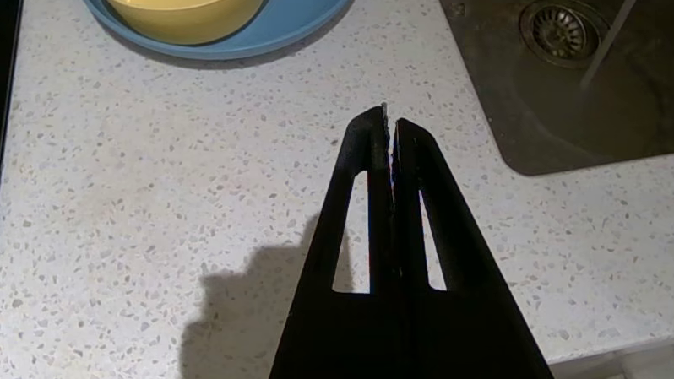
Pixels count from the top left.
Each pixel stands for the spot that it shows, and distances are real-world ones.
How far apart, point to point, are the spot at (86, 346) and the spot at (156, 293)? No need to be exact.
39 mm.
What's the range from the camera to the spot at (616, 278)? No need to be exact.
287 mm.
What depth would a depth sensor at the camera report for the spot at (156, 293)? No need to be exact.
273 mm.
From the camera's point of view, is the spot at (86, 346) or the spot at (399, 48) farther away?
The spot at (399, 48).
